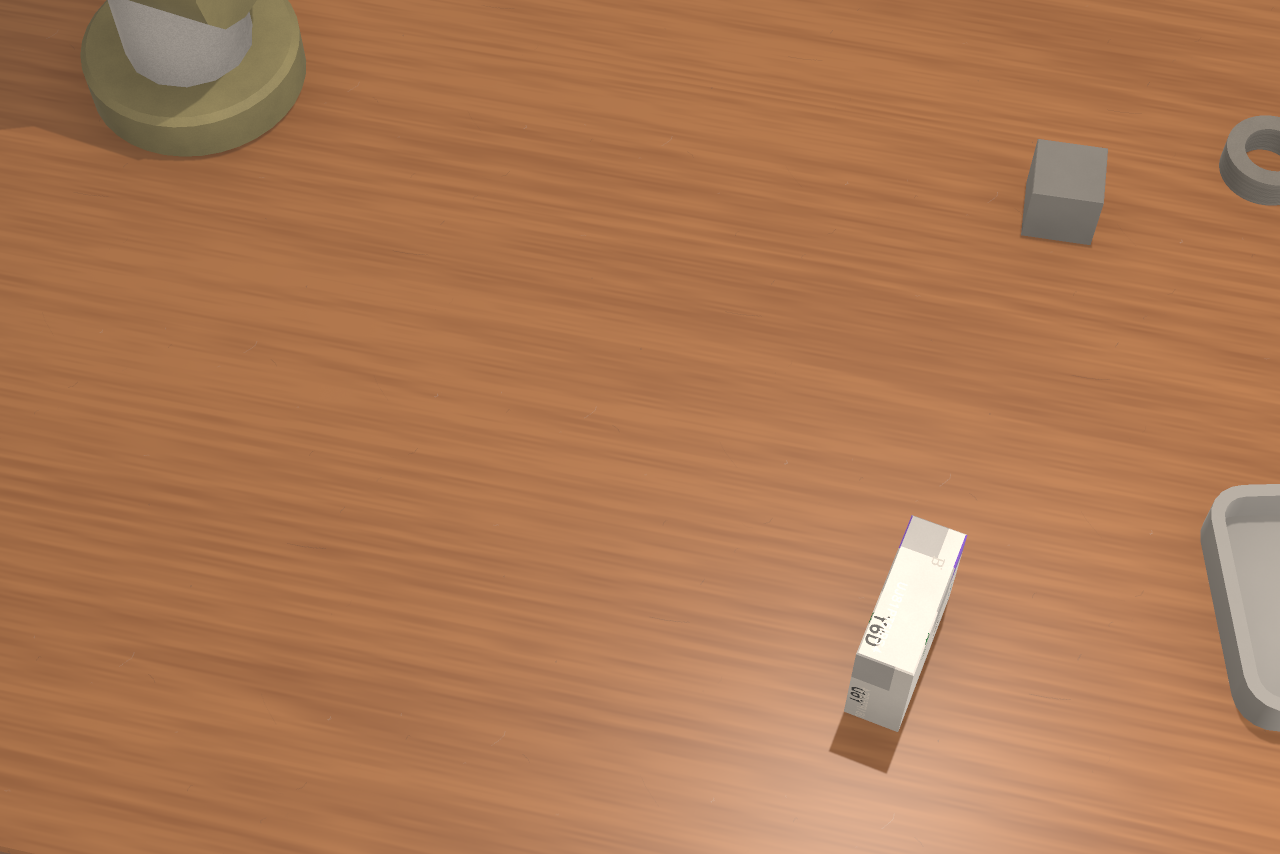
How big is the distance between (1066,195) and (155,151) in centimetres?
53.8

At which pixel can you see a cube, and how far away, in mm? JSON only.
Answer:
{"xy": [1064, 191], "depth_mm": 1115}

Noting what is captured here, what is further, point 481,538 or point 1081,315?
point 1081,315

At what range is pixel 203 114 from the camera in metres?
1.154

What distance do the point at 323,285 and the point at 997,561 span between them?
0.413 metres

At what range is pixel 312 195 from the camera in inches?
45.92

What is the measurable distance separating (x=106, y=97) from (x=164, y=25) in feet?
0.231

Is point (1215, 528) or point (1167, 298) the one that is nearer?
point (1215, 528)

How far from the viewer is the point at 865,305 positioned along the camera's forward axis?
3.686 ft

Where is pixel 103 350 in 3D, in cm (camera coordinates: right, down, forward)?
(-30.3, -4.3, 110.9)

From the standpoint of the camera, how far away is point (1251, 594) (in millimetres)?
1023

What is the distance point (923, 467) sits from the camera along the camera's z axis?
1.067 m

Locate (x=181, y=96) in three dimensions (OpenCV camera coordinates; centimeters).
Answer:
(-27.1, -19.6, 116.1)

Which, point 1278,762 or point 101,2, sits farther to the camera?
point 101,2

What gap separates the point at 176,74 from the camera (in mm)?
1156

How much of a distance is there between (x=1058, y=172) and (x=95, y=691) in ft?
1.970

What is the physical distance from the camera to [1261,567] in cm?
103.2

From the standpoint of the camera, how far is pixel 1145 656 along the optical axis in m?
1.008
